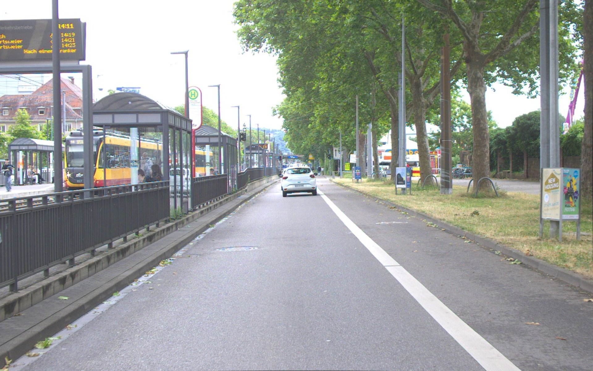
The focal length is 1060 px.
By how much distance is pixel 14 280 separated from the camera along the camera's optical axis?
1059 centimetres

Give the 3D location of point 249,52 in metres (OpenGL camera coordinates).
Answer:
(-1.58, 4.48, -36.94)

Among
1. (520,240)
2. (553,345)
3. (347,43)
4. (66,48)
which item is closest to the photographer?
(553,345)

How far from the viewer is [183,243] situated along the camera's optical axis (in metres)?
19.7

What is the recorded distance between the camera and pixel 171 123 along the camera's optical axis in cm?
2565

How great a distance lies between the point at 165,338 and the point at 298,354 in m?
1.53

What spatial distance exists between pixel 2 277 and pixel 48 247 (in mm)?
1850

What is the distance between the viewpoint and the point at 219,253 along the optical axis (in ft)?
61.3

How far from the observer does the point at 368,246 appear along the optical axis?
1881 centimetres

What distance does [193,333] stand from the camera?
32.2 feet

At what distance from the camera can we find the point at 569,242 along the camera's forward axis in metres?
17.5

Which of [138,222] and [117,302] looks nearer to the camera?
[117,302]

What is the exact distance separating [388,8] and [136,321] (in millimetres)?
43605

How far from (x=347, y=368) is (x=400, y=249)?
10.3 metres

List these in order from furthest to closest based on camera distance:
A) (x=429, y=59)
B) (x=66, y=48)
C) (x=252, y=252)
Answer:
(x=429, y=59) > (x=252, y=252) > (x=66, y=48)

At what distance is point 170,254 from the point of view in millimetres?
17706

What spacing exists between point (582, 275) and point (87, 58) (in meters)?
7.72

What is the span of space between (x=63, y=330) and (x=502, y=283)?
560 centimetres

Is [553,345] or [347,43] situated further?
[347,43]

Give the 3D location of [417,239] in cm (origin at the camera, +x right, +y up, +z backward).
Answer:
(234, -110, -2021)

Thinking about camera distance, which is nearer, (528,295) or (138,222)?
(528,295)

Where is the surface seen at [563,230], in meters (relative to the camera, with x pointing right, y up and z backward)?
(4.59, -0.83, -18.08)

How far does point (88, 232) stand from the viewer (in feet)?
46.7
